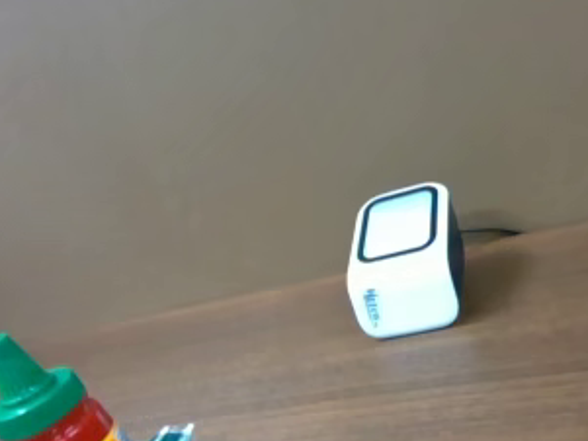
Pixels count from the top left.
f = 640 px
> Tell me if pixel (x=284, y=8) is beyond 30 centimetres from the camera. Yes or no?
yes
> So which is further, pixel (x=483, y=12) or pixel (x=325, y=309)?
pixel (x=325, y=309)
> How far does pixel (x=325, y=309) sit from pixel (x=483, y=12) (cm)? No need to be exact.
approx. 31 centimetres
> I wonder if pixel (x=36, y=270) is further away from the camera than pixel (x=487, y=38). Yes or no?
yes
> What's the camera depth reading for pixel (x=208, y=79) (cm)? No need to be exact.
approx. 67 centimetres
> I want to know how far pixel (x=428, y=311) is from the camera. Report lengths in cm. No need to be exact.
approx. 50 centimetres
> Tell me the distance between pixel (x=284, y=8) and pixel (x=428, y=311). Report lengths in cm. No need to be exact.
approx. 31 centimetres
